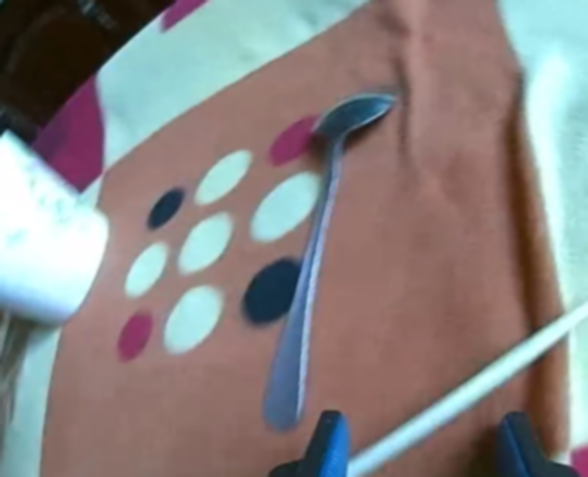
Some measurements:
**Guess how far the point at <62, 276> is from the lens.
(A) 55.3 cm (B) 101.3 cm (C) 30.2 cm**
(C)

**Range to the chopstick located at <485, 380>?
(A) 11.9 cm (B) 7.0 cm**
(A)

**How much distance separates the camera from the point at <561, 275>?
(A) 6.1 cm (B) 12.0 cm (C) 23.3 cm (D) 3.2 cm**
(B)

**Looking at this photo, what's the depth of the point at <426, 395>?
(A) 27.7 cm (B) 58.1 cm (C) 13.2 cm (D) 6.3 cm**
(C)

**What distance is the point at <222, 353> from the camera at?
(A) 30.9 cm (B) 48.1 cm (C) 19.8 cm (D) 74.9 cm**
(C)

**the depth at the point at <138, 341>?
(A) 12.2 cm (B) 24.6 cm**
(B)

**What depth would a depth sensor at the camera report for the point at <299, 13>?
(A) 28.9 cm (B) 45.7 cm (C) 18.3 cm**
(A)

